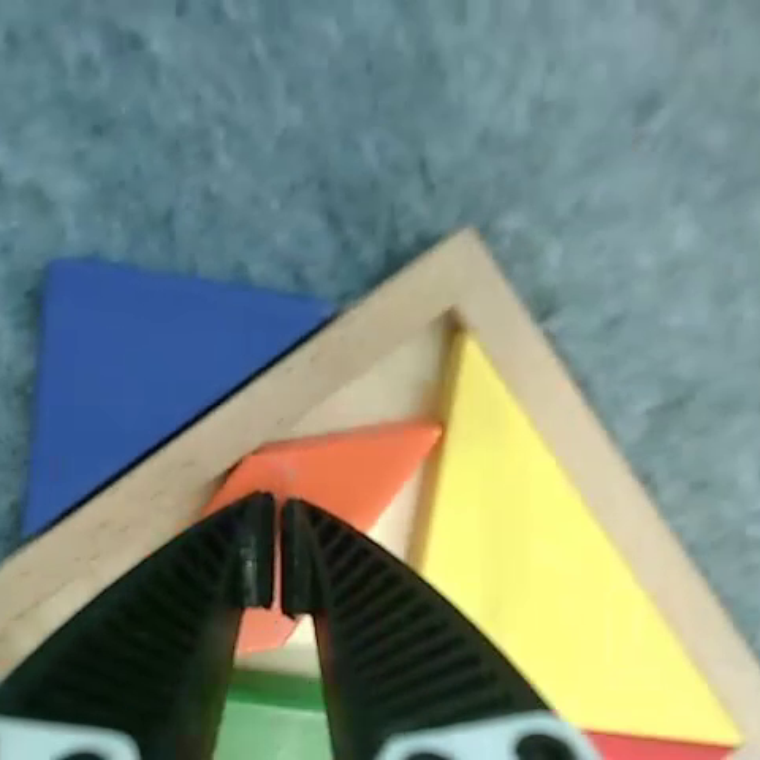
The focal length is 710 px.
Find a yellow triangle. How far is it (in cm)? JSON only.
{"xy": [515, 550], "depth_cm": 12.5}
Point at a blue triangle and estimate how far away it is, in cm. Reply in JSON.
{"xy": [141, 349], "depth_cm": 11.6}
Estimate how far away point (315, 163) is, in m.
0.120
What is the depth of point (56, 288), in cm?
11.4
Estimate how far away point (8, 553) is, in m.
0.130
